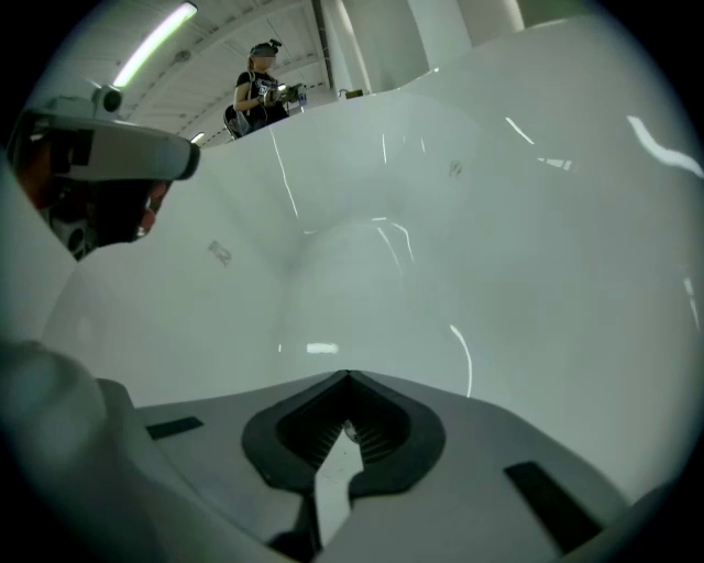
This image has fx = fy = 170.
Input: So how far away from us is the surface at [358, 198] in this picture? Report lengths in meters. Roughly is fine. Digits only.
Output: 0.60
Input: Any idea how far the surface at [295, 241] is from the surface at [305, 133]? Report lengths in meters. Roughly is fine. Digits only.
Output: 0.39
Input: Determine whether the surface at [355, 195] is positioned farther from the camera than the surface at [450, 151].
Output: Yep
Input: How much larger is the depth of the surface at [305, 133] than that of the surface at [495, 189]? Report lengths in meters. Roughly is fine. Digits only.
Output: 0.28
Input: Would you say the surface at [506, 247] is behind the surface at [295, 241], depth-wise, from the camera's view?
Output: Nope
Input: distance from the surface at [355, 195] to the surface at [506, 247]? Report lengths in meters. Roughly is fine. Digits only.
Output: 0.55
Input: how far the surface at [495, 189] from the surface at [450, 151]
Report lengths in meters. Roughly is fine. Digits only.
Output: 0.14
